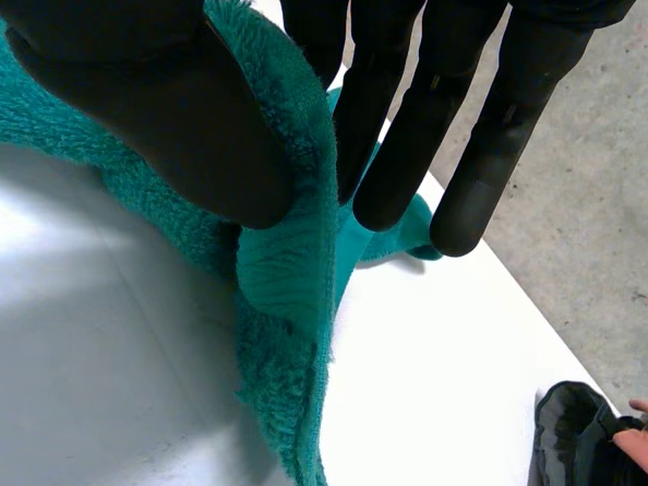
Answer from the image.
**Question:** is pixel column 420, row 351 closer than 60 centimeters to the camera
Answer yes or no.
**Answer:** Yes

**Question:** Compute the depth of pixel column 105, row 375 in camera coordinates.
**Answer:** 13.1 centimeters

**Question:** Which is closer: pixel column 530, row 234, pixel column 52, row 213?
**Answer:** Pixel column 52, row 213

